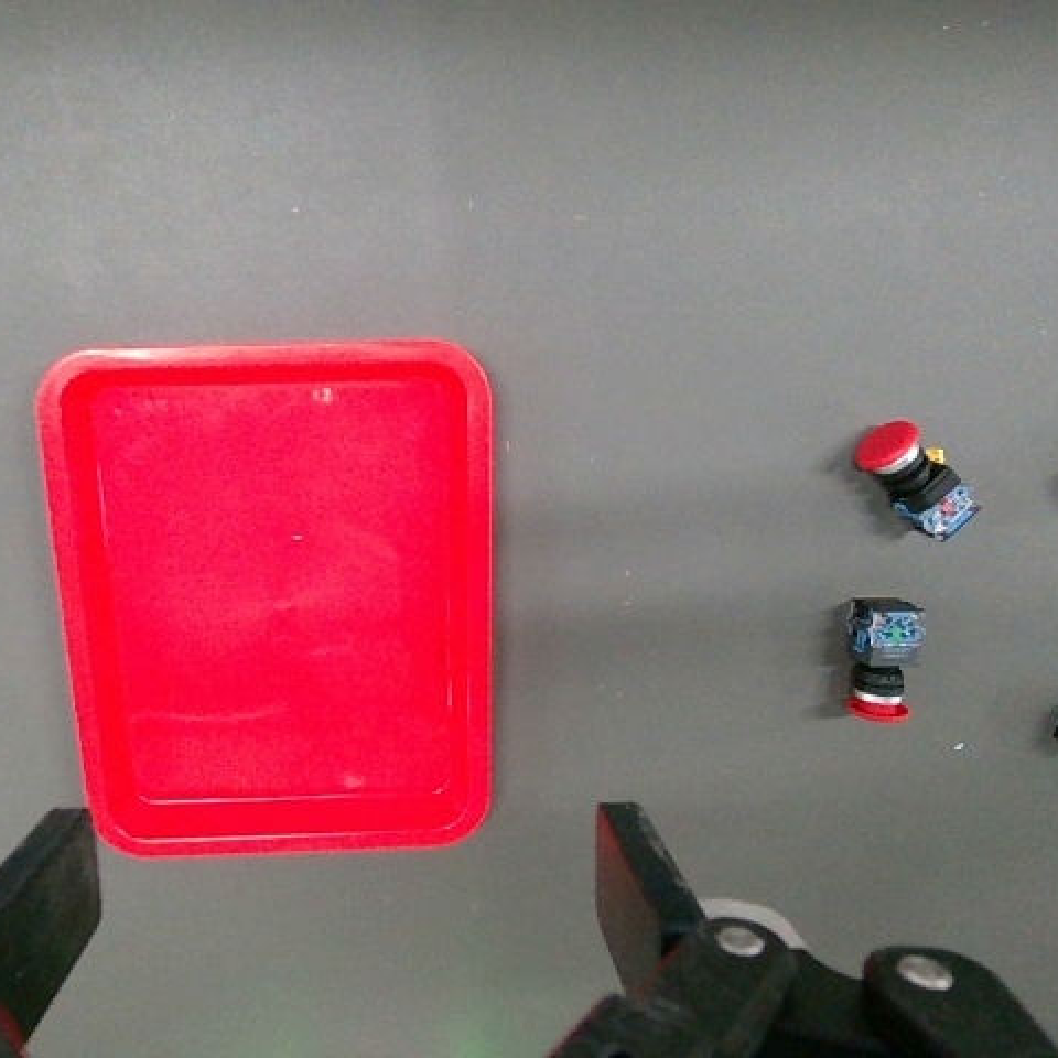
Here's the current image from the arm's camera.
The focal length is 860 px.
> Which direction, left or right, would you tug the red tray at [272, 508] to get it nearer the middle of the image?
right
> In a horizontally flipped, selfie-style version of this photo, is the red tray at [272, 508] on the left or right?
right
